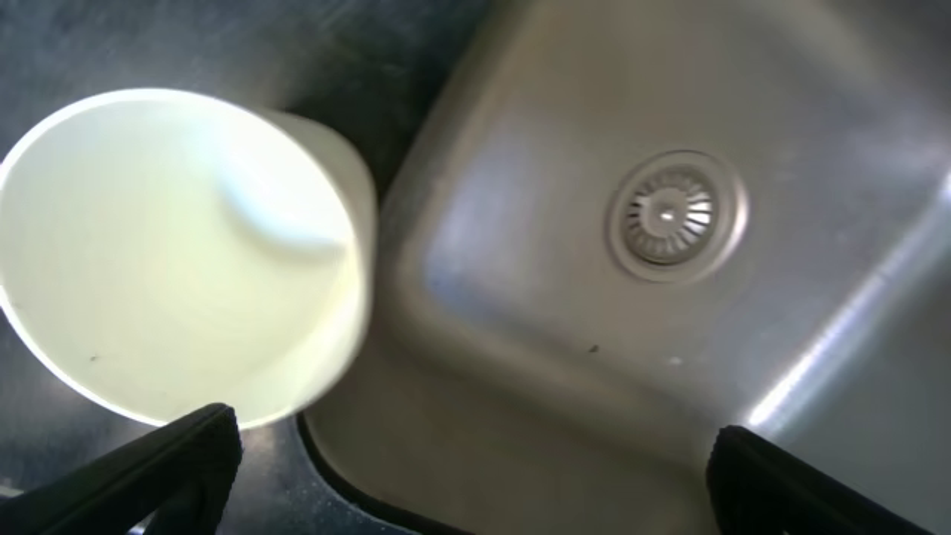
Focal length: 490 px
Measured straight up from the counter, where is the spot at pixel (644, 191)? 0.000 m
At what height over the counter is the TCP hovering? 0.102 m
